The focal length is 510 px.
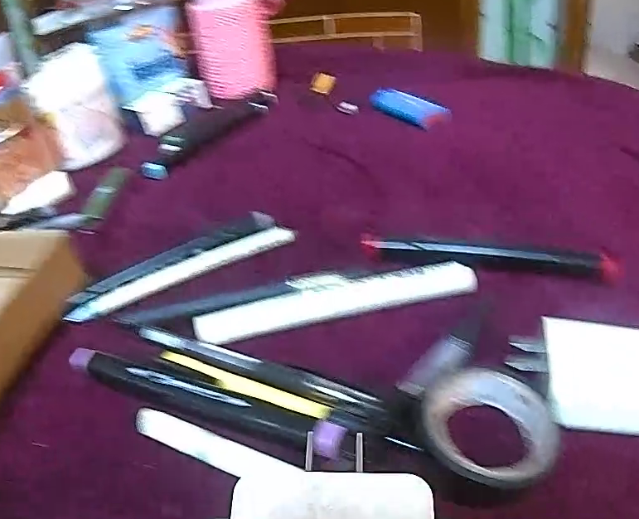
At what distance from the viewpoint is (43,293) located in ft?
0.878

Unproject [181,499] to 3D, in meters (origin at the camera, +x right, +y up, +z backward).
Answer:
(-0.058, -0.097, -0.189)

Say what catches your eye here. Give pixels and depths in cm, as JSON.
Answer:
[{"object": "tape roll", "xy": [492, 433], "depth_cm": 20.0}]

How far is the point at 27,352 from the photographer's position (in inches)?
10.22

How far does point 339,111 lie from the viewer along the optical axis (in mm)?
510

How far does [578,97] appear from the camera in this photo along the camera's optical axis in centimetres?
53.8

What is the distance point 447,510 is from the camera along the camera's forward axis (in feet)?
0.567

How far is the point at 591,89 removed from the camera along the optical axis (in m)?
0.562

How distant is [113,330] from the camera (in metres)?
0.280

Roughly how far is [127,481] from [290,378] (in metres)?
0.088

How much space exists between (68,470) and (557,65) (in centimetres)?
141.3

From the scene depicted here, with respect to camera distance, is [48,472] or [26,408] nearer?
[48,472]

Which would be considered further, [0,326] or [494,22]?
[494,22]

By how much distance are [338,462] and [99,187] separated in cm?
33.9

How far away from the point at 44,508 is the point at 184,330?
11.7cm

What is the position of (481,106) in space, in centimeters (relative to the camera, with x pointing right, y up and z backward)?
(16.6, 16.9, -50.6)

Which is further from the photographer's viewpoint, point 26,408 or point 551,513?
point 26,408

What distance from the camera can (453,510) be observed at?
17.3 cm
